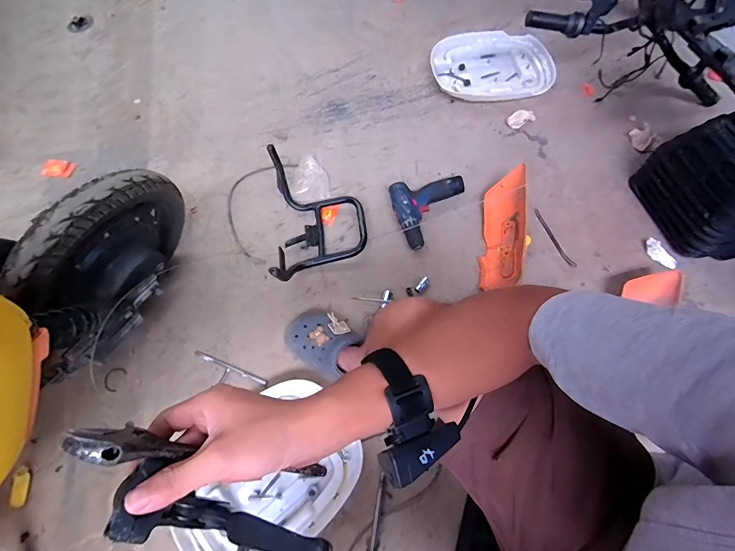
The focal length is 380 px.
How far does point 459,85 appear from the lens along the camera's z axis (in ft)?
3.685

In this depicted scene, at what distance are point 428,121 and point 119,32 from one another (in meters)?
1.105

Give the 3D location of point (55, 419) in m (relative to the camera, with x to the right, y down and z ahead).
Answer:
(-0.655, 0.303, 0.789)

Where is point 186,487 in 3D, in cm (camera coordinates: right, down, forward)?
(-12.2, 14.3, 25.2)

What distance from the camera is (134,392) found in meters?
0.807

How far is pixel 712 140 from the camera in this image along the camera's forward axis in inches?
31.07

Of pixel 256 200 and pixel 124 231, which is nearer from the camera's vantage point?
pixel 124 231

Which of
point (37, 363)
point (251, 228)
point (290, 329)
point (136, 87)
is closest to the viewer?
point (37, 363)

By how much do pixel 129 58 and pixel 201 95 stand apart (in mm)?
306

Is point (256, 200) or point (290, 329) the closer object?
point (290, 329)

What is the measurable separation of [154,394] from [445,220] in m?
0.778

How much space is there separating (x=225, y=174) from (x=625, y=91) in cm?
119.4

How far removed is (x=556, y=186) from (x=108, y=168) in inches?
47.99

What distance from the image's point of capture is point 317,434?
27.8 centimetres

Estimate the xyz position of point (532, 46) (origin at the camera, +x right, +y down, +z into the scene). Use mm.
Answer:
(521, -725, 1186)

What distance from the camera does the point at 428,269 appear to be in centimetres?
90.0

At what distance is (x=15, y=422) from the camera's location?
1.723 ft

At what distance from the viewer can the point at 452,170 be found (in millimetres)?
1017

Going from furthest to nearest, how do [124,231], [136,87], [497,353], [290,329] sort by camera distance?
1. [136,87]
2. [290,329]
3. [124,231]
4. [497,353]

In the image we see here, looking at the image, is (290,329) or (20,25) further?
(20,25)

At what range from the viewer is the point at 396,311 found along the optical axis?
403 mm

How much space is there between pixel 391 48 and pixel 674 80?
86.3 cm

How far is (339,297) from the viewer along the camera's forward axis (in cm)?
88.0
